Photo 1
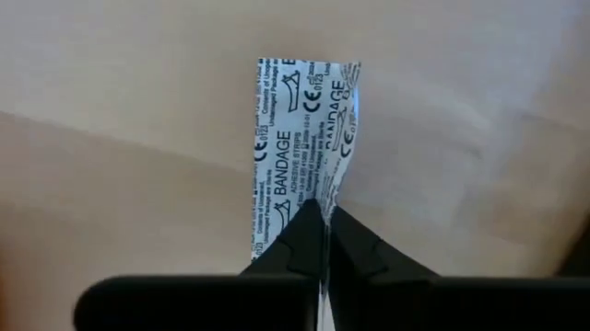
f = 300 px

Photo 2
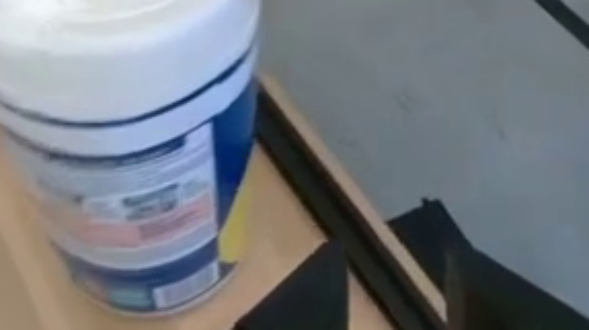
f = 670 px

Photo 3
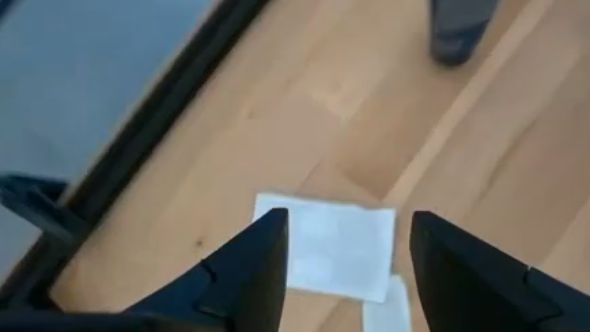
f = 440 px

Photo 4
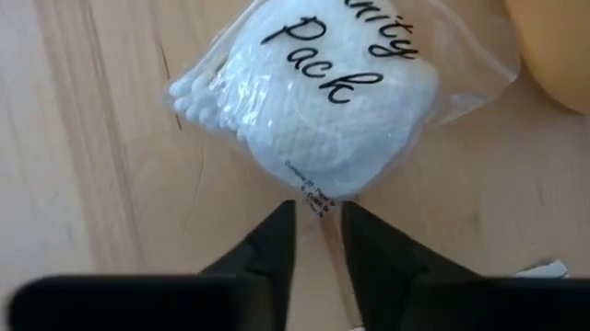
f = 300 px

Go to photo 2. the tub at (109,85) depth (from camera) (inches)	8.2
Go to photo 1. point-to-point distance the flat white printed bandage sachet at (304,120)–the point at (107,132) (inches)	2.5
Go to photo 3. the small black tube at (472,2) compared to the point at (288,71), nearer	small black tube at (472,2)
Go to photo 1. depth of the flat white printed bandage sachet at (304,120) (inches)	3.8
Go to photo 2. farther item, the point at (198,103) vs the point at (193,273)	point at (193,273)
